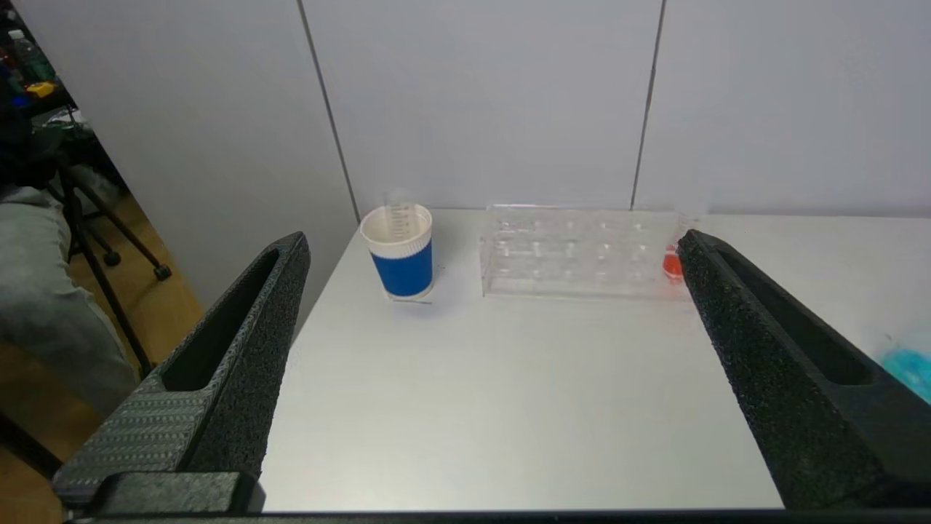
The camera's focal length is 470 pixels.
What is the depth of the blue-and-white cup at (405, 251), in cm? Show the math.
True span: about 6.8 cm
Edge pixels: (370, 252), (431, 251)
Apparent span = sqrt((431 - 370)^2 + (252 - 251)^2) = 61 px
Depth = focal length * true span / apparent span = 470 * 6.8 / 61 = 52.4 cm
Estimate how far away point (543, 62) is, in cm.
55.1
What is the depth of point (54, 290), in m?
1.008
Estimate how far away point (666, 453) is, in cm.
38.6
